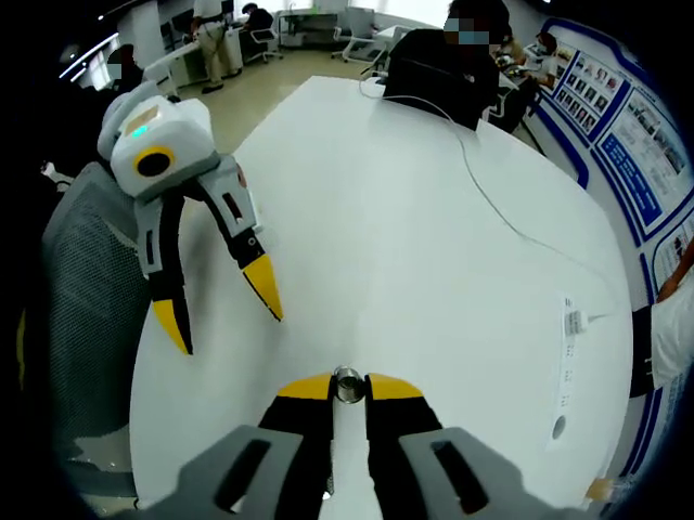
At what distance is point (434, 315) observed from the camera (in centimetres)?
22.5

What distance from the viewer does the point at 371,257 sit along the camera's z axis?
0.800ft

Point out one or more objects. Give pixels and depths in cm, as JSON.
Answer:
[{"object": "pin", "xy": [347, 381], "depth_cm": 11.1}]

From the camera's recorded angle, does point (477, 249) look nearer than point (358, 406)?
No

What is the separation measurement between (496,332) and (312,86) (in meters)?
0.60

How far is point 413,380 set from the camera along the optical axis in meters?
0.20

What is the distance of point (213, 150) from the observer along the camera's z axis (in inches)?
4.64

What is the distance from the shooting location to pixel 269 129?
0.32 metres

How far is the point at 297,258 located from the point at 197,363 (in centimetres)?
15.5

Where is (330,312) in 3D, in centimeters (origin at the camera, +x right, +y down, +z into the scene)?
(-2.0, 4.3, 21.6)

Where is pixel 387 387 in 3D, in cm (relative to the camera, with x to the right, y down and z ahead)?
(1.6, 5.1, 8.7)

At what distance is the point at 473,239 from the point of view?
27.0 centimetres

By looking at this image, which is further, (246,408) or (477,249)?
(477,249)

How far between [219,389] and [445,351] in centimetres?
22.9

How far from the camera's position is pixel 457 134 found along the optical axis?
1.240ft

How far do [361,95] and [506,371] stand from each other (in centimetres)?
56.3

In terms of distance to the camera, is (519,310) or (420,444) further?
(519,310)

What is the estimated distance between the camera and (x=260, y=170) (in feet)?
0.92
